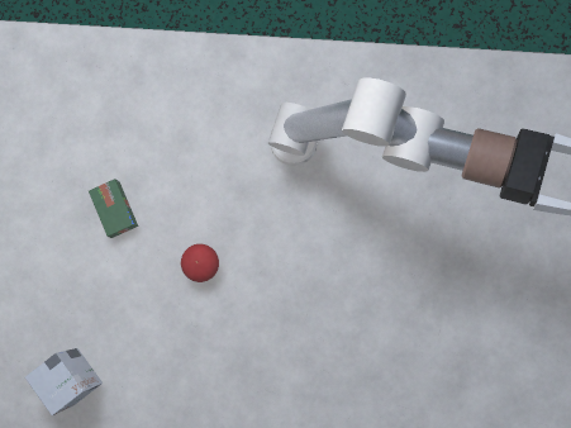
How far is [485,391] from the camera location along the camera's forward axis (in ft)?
4.197

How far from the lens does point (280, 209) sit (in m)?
1.319

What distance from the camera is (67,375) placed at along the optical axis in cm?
117.8

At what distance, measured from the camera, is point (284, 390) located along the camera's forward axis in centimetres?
128.7

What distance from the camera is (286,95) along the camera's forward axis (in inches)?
52.75

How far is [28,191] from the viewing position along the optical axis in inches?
52.50

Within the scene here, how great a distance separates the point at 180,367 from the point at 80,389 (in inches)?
7.32

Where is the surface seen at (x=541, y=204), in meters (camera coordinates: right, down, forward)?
(0.305, -0.011, 0.957)

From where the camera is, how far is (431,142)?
0.984 meters

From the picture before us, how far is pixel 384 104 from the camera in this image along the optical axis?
0.942 metres

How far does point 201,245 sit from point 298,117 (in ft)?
0.918

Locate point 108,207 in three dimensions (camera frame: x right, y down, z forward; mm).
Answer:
(-302, -12, 1292)

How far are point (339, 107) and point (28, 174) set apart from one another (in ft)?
2.039

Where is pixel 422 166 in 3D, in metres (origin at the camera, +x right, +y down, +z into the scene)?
(0.171, -0.060, 0.992)

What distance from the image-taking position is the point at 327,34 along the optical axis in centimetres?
220.2
